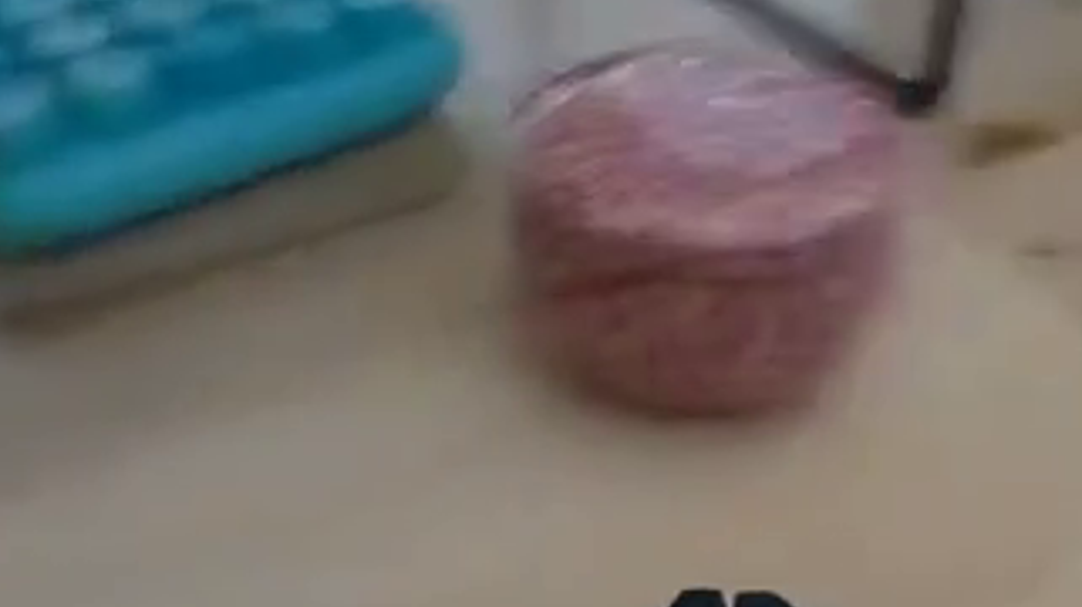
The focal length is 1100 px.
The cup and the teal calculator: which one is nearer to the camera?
the cup
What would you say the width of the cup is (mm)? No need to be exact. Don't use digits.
sixty-two millimetres
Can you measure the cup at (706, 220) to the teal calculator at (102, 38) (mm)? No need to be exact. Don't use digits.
one hundred thirty-two millimetres
